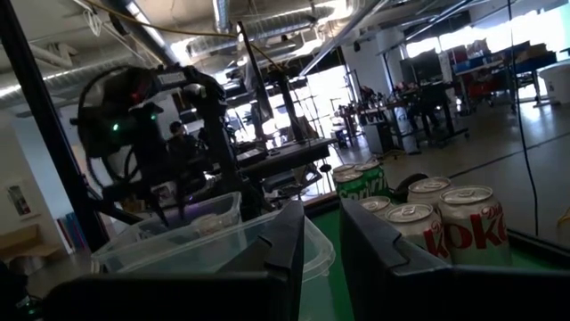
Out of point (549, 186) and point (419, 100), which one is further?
point (419, 100)

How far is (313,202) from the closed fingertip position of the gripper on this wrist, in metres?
0.740

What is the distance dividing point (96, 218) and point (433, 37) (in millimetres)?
5602

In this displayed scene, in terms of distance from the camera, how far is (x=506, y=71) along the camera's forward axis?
180.99 inches

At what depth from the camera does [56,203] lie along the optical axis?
4129 millimetres

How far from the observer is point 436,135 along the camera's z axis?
4.316m

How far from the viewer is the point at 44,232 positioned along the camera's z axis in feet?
13.440

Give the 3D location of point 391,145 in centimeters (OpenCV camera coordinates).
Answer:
(161.5, -25.2, 448.7)

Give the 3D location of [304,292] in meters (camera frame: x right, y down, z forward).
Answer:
(0.014, 0.107, 0.236)

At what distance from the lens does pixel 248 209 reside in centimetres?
75.1

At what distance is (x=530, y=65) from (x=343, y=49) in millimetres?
2781

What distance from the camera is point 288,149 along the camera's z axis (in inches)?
49.81

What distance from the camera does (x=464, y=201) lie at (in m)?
0.319

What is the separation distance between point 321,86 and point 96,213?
461.3cm

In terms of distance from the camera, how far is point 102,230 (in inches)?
26.75

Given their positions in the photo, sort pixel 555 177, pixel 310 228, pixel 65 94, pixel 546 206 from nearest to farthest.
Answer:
1. pixel 310 228
2. pixel 546 206
3. pixel 555 177
4. pixel 65 94

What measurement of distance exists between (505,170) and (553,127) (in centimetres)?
146.6

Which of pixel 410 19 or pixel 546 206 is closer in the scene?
pixel 546 206

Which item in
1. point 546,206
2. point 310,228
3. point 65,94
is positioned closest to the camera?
point 310,228

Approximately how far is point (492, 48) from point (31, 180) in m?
7.271

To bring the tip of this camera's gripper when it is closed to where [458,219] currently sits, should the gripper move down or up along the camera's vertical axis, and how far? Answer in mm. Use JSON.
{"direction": "down", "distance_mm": 45}

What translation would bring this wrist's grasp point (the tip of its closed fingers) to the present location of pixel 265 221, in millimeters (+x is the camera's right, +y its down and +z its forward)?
(-39, 63, 288)

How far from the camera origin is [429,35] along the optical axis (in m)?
4.885

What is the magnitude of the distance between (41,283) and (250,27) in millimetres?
4195

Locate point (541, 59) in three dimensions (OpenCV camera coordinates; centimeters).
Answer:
(369.2, -148.7, 416.7)

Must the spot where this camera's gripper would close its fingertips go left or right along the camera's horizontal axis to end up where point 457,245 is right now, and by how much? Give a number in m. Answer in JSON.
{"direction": "right", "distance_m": 0.180}

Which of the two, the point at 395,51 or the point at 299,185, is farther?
the point at 395,51
